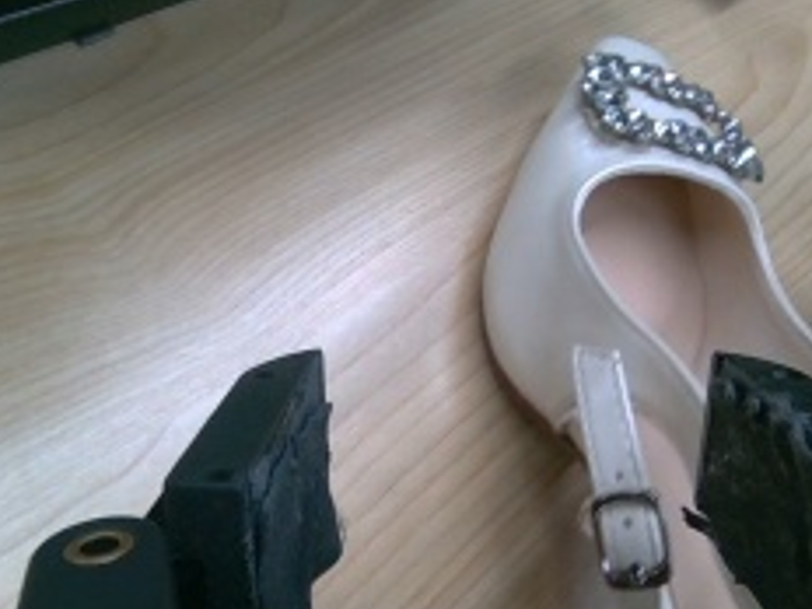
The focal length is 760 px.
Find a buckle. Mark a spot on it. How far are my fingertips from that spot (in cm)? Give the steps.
Where the fingertips would meet: at (508, 412), depth ~ 11.2 cm
Buckle: at (635, 565), depth ~ 11.5 cm
Ahead = object depth - fingertip depth = 11.5 - 11.2 = 0.3 cm
Right of the fingertips ~ 1.9 cm
Down from the fingertips ~ 2.3 cm
Total distance = sqrt(ahead**2 + right**2 + down**2) = sqrt(0.3**2 + 1.9**2 + 2.3**2) = 3.0 cm
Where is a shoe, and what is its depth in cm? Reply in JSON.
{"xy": [638, 197], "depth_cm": 22.6}
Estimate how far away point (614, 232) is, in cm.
22.9
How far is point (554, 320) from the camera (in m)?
0.187
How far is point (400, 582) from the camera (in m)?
0.183
